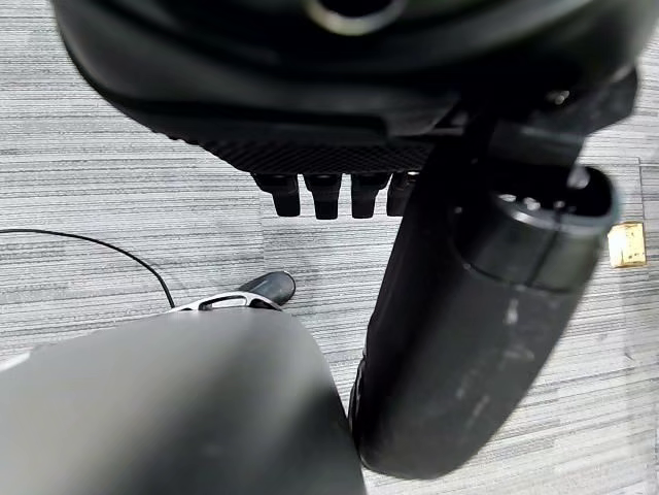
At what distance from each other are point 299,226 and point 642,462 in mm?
1048

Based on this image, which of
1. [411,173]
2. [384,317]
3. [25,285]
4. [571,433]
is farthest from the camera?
[571,433]

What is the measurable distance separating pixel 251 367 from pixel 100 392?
3.9 cm

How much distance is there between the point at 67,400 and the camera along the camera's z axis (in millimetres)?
78

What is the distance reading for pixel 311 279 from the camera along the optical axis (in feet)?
2.008

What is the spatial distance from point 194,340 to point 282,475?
0.072m

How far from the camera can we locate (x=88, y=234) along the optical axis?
0.550 meters

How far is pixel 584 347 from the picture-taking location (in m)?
0.755

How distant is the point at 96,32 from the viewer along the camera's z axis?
42 mm

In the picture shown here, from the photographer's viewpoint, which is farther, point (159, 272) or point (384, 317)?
point (159, 272)

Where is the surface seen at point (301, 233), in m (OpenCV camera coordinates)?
(-0.088, -0.052, 0.611)

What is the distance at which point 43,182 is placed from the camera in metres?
0.536

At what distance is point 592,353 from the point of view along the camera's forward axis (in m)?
0.760

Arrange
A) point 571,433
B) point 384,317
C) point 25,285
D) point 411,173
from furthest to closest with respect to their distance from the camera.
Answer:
point 571,433
point 25,285
point 411,173
point 384,317

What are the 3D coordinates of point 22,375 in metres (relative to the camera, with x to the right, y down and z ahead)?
(-0.096, 0.034, 0.091)

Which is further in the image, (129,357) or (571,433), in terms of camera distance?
(571,433)

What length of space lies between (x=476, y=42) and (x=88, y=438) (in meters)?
0.100

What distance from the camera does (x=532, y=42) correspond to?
0.039 meters

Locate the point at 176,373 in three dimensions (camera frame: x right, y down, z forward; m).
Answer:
(-0.051, 0.034, 0.094)

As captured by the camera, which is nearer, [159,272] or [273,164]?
[273,164]

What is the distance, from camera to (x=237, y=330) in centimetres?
12.9

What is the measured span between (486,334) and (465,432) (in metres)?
0.026

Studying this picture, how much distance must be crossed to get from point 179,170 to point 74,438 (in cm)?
61.1
